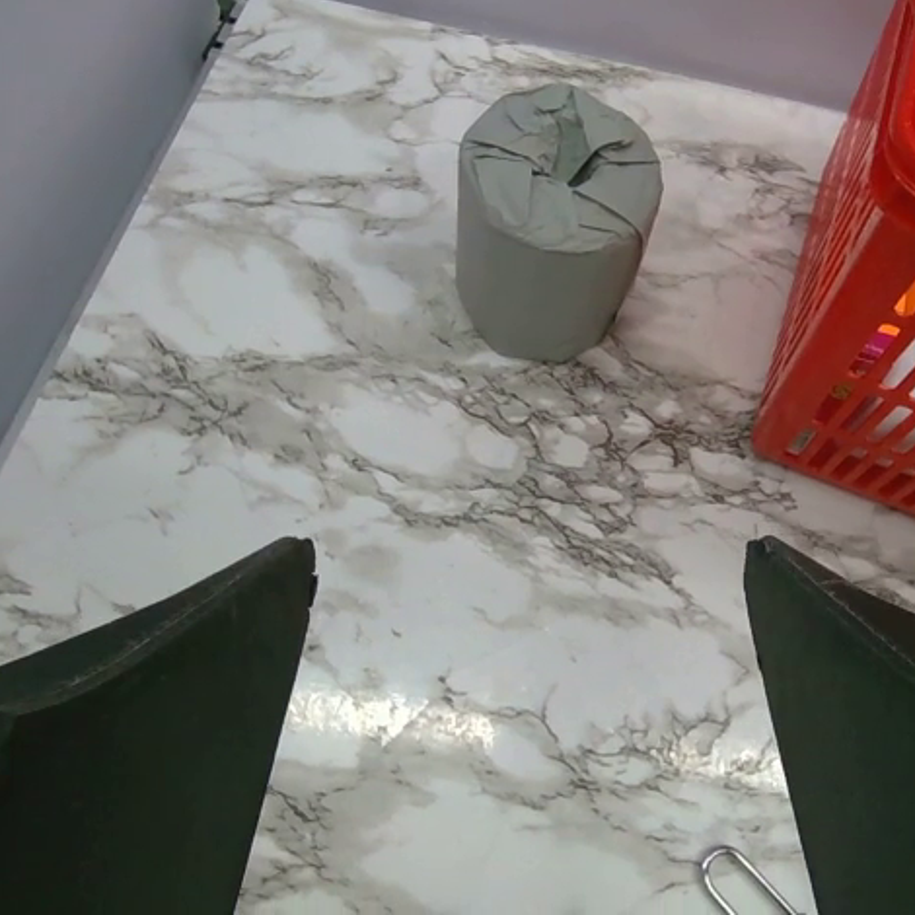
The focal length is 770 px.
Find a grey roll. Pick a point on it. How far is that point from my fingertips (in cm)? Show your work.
Where the fingertips would meet: pixel (527, 553), depth ~ 14.9 cm
Grey roll: pixel (557, 215), depth ~ 36.9 cm
Ahead = object depth - fingertip depth = 36.9 - 14.9 = 22.0 cm
Right of the fingertips ~ 0.5 cm
Down from the fingertips ~ -13.6 cm
Total distance = sqrt(ahead**2 + right**2 + down**2) = sqrt(22.0**2 + 0.5**2 + (-13.6)**2) = 25.9 cm
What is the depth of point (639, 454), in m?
0.45
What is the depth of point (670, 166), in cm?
55.3
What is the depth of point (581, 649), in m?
0.39
